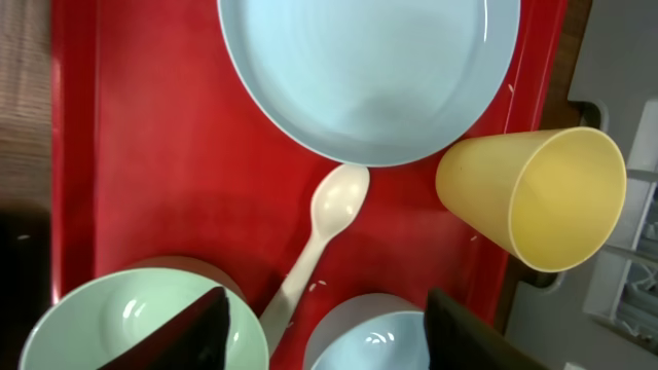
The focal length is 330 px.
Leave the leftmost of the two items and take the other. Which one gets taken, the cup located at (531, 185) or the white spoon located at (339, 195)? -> The cup
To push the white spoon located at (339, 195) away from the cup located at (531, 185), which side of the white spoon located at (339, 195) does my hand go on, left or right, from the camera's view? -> Right
